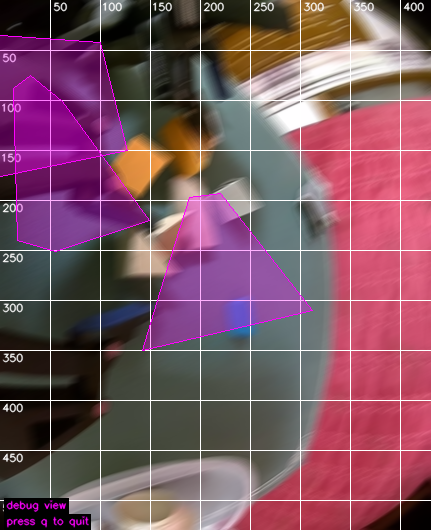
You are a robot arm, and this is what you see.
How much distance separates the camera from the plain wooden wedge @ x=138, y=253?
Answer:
4.0 in
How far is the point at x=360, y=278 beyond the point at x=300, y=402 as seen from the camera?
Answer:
5.3 in
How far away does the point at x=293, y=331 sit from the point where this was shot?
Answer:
10.0 in
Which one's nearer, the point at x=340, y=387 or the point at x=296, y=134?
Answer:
The point at x=340, y=387
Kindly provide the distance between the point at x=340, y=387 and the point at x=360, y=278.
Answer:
10.4 in
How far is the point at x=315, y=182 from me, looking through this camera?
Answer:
16.5 in
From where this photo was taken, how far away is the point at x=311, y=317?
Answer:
11.9 in
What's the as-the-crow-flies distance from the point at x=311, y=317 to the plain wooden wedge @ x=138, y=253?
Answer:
12.0 in
